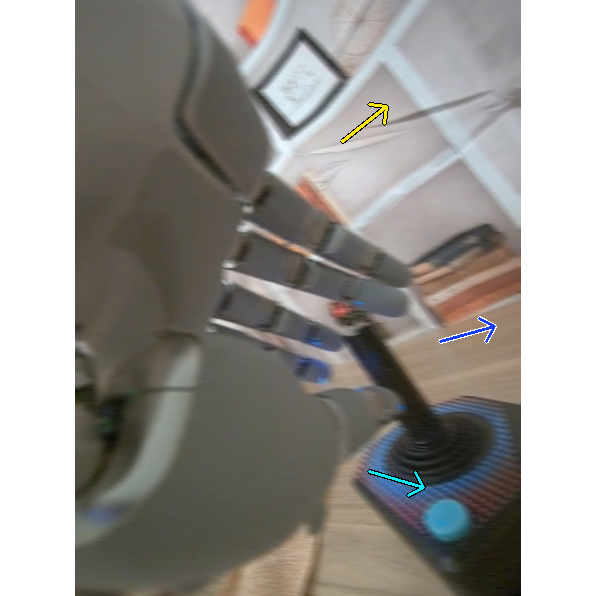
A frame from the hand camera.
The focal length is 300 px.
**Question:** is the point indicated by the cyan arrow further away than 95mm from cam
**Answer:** yep

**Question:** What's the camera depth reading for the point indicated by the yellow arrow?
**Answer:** ~418mm

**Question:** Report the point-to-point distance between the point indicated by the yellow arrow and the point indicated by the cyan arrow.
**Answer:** ~448mm

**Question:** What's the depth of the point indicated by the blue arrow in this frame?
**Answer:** ~358mm

